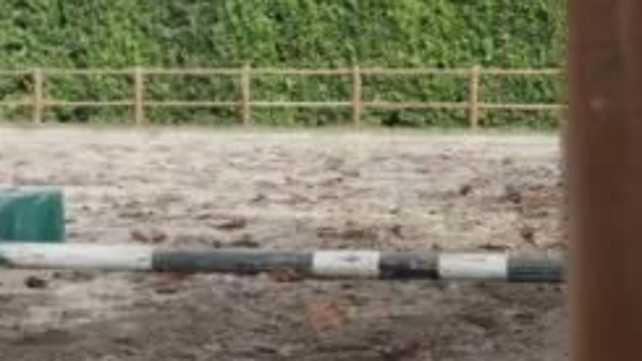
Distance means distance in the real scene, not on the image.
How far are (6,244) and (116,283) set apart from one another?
724mm

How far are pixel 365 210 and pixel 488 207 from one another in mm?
796

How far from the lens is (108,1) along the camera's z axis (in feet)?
80.4

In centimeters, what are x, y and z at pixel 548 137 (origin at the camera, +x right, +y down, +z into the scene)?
(255, -49, 1997)

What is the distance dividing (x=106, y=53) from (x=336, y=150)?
8079 mm

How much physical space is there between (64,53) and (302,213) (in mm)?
14676

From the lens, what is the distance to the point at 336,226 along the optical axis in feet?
31.8

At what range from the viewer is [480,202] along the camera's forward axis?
37.0ft

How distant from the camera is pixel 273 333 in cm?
600

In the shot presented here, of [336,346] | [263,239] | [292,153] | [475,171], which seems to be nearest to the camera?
[336,346]

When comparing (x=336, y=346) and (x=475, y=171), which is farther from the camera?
(x=475, y=171)

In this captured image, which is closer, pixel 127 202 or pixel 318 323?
pixel 318 323

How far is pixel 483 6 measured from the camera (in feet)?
75.1

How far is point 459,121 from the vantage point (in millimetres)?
22577

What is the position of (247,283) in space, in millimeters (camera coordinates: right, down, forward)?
(-299, 420, 7257)

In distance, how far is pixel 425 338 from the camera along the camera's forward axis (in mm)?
5855

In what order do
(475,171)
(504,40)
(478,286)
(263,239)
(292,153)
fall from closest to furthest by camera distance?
(478,286), (263,239), (475,171), (292,153), (504,40)

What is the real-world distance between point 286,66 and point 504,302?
1715 centimetres

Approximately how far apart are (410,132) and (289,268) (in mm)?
14673

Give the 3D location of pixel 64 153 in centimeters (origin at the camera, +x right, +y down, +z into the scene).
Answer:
(-244, -26, 1688)

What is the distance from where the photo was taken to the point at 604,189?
840 mm

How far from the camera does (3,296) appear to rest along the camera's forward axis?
6.91 m

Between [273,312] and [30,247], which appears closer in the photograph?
[273,312]
